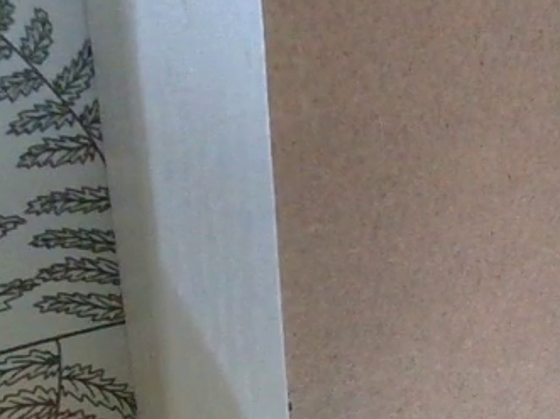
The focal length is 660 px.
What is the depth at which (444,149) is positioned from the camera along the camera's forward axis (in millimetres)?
107

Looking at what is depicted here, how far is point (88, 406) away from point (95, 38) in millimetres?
46

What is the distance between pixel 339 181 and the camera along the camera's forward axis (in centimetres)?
9.8

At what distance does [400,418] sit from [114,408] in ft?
0.163

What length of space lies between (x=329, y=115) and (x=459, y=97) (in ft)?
0.081

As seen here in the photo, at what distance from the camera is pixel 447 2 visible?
4.10 inches

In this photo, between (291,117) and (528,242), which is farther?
(528,242)

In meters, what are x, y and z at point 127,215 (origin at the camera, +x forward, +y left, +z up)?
(0.080, 0.018, -0.001)

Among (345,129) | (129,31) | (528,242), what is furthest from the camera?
(528,242)

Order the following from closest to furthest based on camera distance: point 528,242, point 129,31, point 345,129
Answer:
1. point 129,31
2. point 345,129
3. point 528,242

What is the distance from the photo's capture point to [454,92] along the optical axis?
0.107 meters

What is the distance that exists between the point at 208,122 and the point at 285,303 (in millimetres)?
31

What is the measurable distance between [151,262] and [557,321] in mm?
85

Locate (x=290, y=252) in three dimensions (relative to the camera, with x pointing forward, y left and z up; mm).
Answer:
(96, -1, -6)

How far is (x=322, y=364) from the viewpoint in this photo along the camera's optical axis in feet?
0.331

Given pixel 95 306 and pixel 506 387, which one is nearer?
pixel 95 306

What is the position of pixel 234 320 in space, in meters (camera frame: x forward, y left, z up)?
(0.084, 0.006, -0.014)

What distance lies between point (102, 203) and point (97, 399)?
26 mm

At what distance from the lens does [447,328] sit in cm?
11.2

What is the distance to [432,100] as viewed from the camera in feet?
0.344

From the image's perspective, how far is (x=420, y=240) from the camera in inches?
4.21

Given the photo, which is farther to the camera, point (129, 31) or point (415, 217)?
point (415, 217)

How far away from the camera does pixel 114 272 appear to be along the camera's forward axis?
0.084 m
